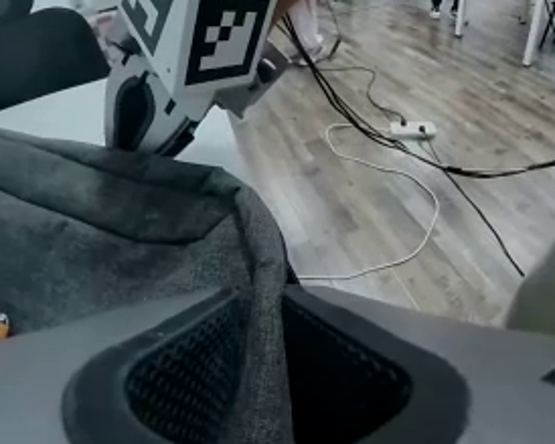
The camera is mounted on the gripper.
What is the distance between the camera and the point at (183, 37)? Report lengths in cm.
12.3
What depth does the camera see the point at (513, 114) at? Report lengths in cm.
141.1
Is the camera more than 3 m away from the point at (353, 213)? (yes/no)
no
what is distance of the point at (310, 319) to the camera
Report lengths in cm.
9.4
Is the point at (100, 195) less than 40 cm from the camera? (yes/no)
yes
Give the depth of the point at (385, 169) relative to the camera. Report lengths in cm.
130.6
